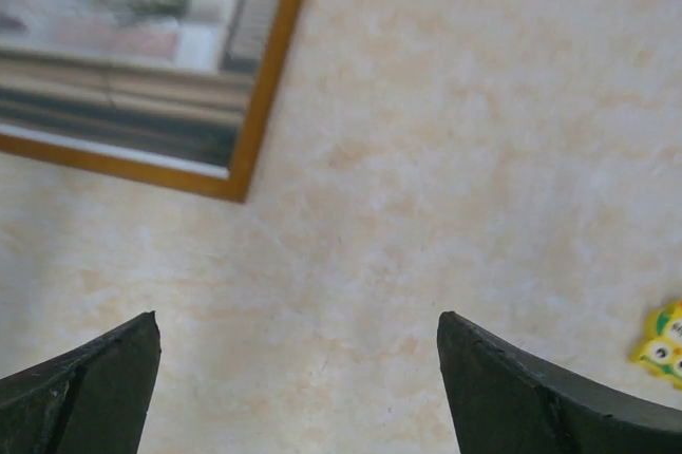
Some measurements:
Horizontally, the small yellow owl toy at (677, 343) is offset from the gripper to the right.
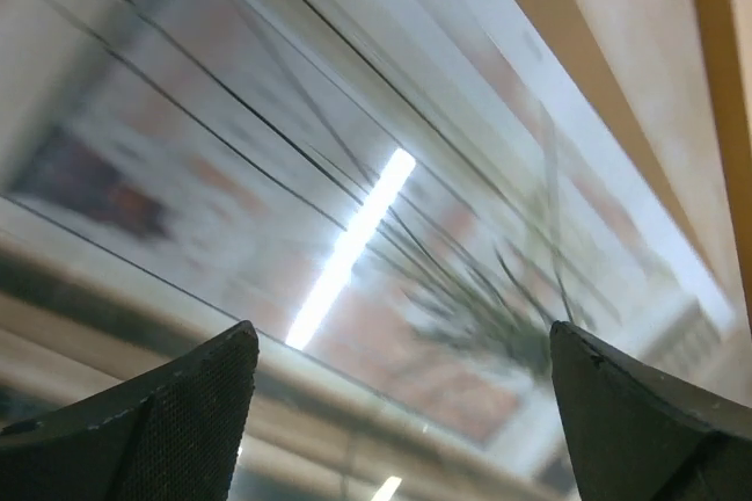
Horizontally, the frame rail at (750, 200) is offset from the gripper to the right.
